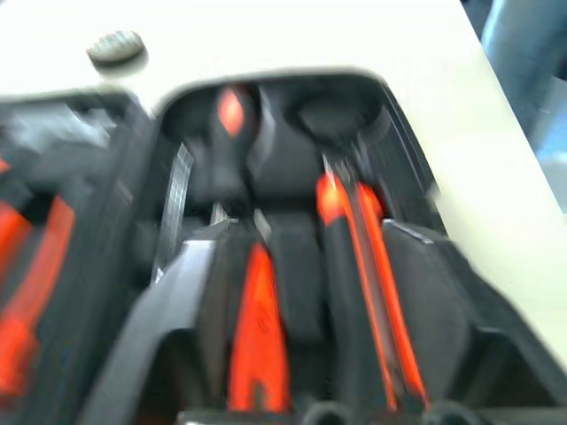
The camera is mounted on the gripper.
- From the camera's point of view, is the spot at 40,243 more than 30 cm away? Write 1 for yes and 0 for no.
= 0
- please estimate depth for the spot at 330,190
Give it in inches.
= 6.5
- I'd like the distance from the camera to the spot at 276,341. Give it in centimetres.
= 12.4
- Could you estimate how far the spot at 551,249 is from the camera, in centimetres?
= 16.2
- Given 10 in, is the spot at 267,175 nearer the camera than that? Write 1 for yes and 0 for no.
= 1
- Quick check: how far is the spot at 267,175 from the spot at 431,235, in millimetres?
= 109
